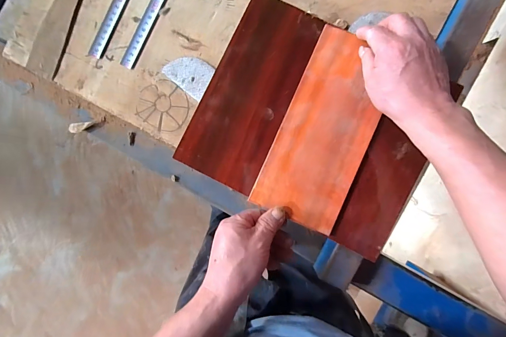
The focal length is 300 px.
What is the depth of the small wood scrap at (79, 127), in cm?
45.2
